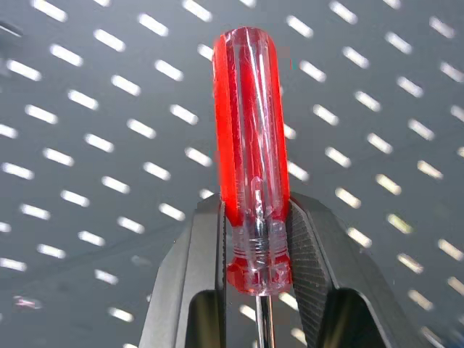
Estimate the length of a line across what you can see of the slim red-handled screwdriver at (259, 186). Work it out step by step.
Actual size ≈ 2.2 cm
Opposite edges: (221, 189), (288, 185)
Size in pixels = √((288 − 221)² + (189 − 185)²) = 67 px
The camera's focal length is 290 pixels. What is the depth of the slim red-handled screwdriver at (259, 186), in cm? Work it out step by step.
Depth = focal length × actual size / size in pixels = 290 × 2.2 / 67 = 9.5 cm
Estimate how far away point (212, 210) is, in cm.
8.4
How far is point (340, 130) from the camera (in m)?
0.150
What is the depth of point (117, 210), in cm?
15.6
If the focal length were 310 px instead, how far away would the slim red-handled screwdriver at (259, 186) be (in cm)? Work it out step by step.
Depth = focal length × actual size / size in pixels = 310 × 2.2 / 67 = 10.2 cm
